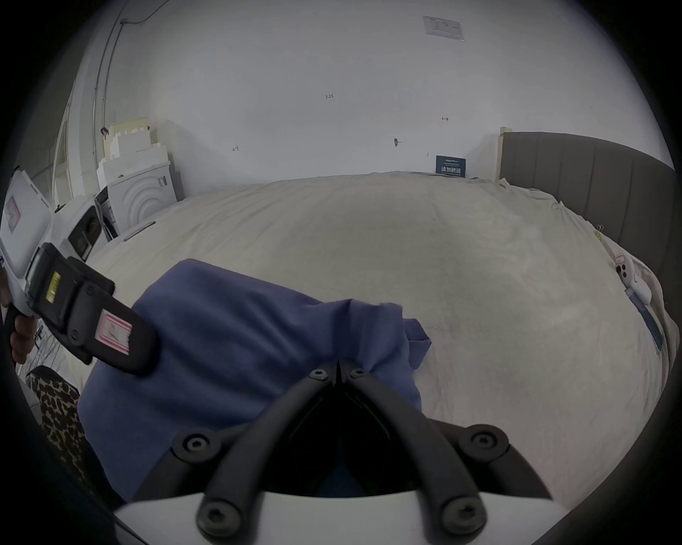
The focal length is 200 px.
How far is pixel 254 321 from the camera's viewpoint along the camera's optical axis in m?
0.13

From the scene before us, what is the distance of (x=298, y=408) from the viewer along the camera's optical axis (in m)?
0.06

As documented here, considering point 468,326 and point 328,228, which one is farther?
point 328,228

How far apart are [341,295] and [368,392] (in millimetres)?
119

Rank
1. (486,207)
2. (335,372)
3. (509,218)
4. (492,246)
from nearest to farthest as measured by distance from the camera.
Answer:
(335,372)
(492,246)
(509,218)
(486,207)

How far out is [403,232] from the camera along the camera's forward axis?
0.930ft

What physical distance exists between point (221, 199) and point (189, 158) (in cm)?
95.5

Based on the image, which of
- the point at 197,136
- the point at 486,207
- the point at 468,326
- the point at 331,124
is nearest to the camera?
the point at 468,326

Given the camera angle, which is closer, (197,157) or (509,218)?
(509,218)

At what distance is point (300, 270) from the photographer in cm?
22.3

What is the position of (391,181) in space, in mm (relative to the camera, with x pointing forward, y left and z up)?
(614, -167, 303)

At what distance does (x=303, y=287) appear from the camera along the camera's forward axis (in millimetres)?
199

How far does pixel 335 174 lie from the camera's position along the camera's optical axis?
1.05 m

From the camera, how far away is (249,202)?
541 mm

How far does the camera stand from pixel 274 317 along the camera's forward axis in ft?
0.42

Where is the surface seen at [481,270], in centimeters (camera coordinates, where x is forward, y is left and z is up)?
(19.6, -16.0, 0.3)

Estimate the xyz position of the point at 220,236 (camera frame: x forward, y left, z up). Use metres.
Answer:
(0.336, 0.229, 0.070)

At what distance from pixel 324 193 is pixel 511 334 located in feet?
1.69

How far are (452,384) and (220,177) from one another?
1.58 metres

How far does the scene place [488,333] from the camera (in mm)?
130

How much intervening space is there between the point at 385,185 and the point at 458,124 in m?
0.75

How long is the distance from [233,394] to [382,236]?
0.825 feet
